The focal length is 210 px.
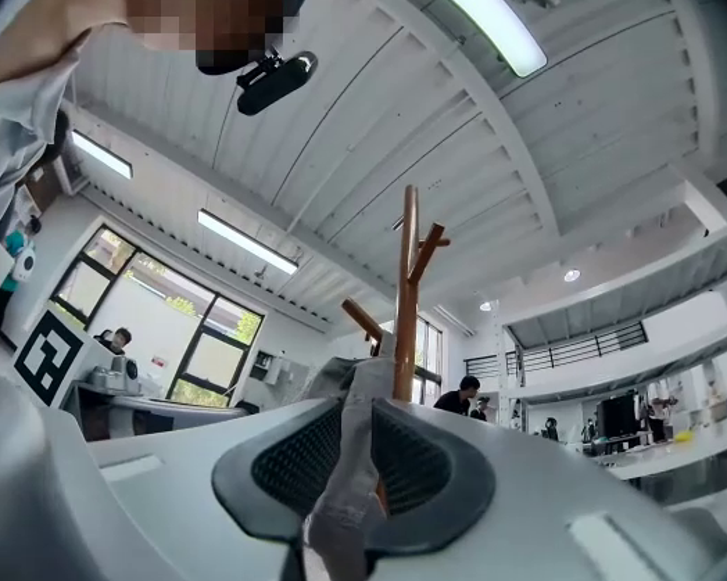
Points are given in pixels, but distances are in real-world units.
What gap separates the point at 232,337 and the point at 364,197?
3.14 meters

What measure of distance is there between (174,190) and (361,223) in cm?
240.4

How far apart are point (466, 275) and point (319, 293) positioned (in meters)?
2.13

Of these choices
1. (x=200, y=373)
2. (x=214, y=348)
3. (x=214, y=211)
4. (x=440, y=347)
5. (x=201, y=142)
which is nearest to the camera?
(x=201, y=142)

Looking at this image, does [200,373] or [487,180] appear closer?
[487,180]

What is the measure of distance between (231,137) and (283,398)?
334.9 centimetres

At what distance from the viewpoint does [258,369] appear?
9.538 feet

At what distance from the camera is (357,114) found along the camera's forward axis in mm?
1226

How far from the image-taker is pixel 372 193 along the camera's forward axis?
173.2cm

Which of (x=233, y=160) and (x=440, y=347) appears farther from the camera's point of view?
(x=440, y=347)

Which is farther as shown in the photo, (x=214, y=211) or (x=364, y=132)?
(x=214, y=211)

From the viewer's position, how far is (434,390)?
5.73m

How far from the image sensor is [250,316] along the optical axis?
11.479 feet

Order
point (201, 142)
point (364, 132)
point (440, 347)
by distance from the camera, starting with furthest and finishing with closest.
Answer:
point (440, 347), point (201, 142), point (364, 132)

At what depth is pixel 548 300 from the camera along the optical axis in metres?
3.69

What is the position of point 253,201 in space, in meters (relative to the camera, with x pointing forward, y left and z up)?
(1.888, 1.109, 0.911)

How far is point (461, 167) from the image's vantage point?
1.40 m

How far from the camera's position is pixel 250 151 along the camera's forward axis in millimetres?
1526

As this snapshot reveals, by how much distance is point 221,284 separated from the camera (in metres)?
3.21

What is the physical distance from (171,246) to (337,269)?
2.93 meters

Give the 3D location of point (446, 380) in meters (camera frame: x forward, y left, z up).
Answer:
(5.674, -2.458, -2.648)

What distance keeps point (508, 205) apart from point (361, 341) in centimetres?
363.4

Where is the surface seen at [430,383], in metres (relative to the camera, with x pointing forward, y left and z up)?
(5.733, -2.009, -2.737)
